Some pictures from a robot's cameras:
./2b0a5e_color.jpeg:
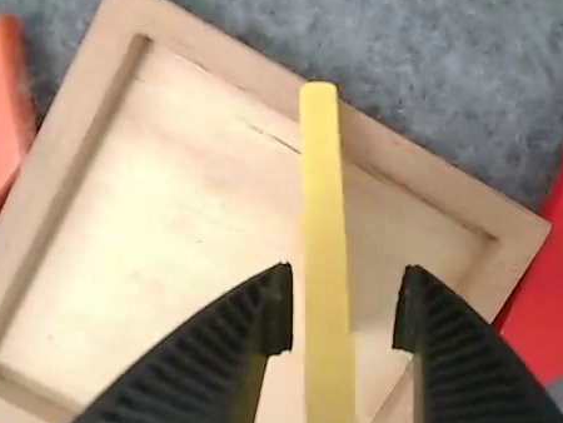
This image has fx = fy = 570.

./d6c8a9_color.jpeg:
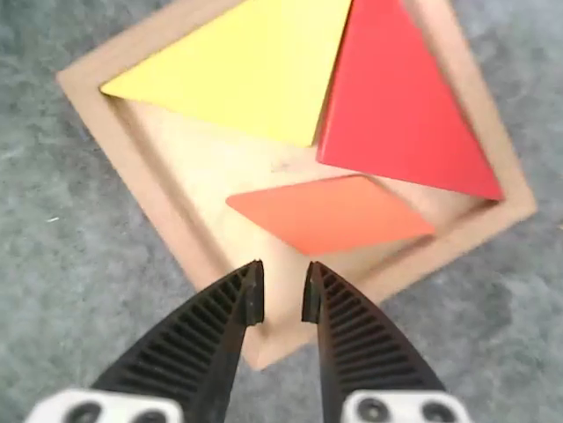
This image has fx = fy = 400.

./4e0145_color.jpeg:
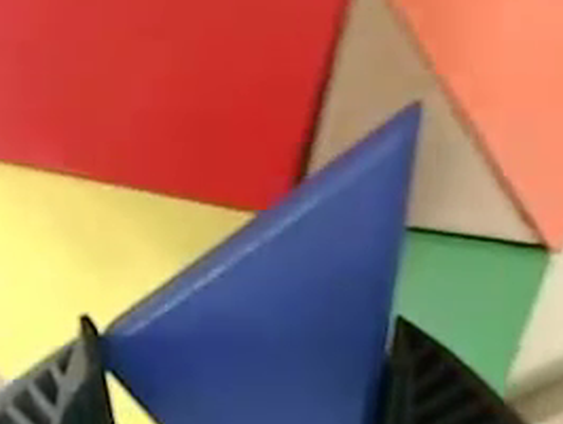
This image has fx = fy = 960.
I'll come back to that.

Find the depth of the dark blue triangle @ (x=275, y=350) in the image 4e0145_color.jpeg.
4.5 inches

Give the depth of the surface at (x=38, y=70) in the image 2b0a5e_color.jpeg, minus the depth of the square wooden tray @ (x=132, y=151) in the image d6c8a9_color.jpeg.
0.8 inches

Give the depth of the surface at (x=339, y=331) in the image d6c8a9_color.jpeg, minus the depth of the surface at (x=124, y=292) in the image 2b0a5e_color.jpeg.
-2.5 inches

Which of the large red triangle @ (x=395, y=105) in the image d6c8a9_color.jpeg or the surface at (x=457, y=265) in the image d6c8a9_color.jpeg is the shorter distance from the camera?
the large red triangle @ (x=395, y=105) in the image d6c8a9_color.jpeg

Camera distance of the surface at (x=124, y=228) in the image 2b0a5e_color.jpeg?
6.1 inches

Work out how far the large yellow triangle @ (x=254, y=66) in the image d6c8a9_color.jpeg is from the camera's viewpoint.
5.0 inches

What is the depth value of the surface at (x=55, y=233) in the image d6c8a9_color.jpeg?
5.6 inches

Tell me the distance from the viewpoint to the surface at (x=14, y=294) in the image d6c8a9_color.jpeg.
5.7 inches

